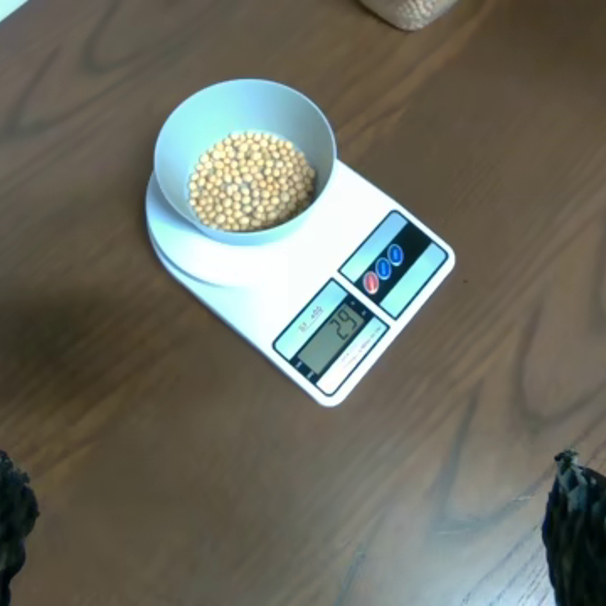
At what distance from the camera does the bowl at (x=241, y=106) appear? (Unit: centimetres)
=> 39.7 cm
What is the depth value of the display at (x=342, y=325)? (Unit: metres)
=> 0.392 m
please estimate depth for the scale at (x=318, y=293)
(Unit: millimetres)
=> 396 mm
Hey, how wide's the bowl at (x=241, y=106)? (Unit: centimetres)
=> 11.8 cm
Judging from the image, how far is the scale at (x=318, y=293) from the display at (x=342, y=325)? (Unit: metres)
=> 0.029 m
